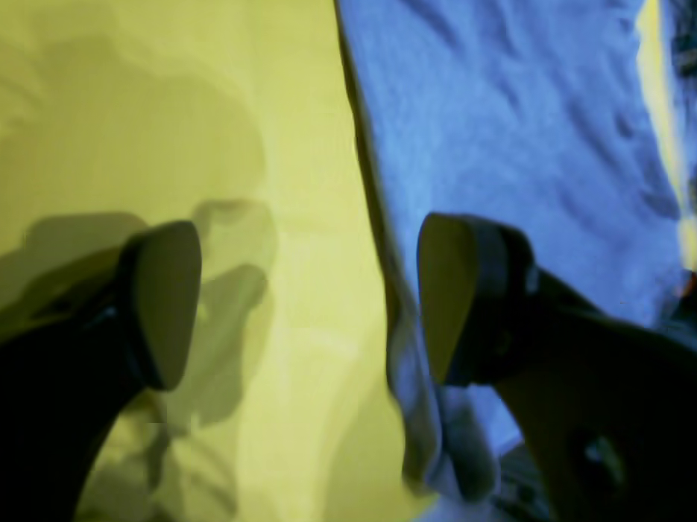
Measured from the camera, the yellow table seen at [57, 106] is 12.0 cm away.
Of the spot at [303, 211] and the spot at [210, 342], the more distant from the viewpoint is the spot at [303, 211].
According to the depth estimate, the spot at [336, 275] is 19.1 cm from the camera.
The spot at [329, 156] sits 19.0 cm from the camera.
